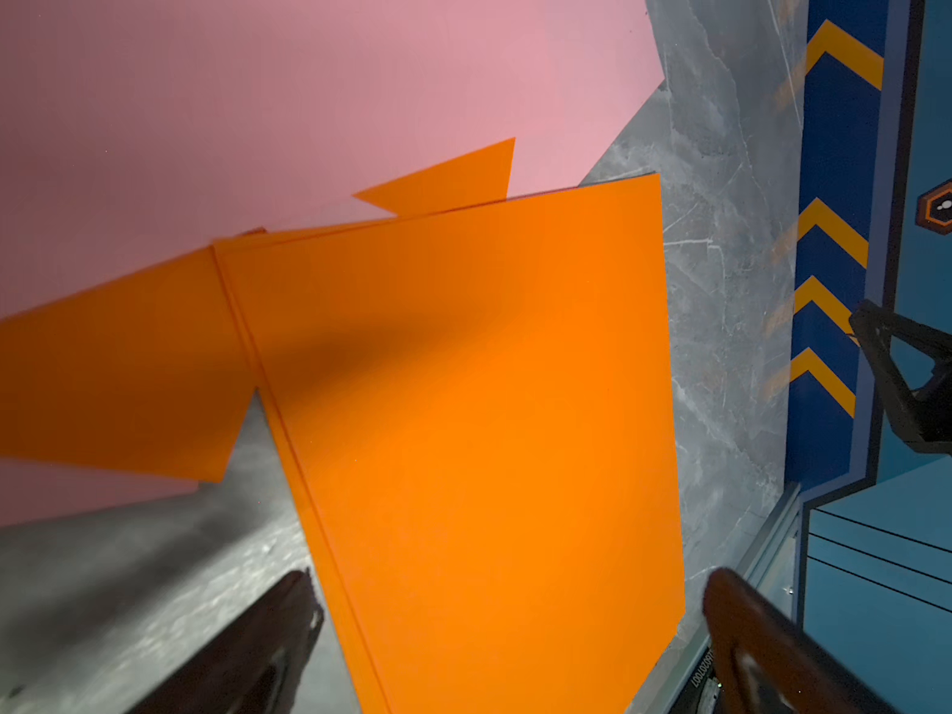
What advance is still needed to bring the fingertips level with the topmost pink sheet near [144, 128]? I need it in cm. about 3.5 cm
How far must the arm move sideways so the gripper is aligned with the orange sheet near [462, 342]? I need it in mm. 18 mm left
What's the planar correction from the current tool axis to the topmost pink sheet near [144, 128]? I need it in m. 0.077 m left, then 0.090 m up
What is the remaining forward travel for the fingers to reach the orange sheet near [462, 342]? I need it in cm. about 7.2 cm
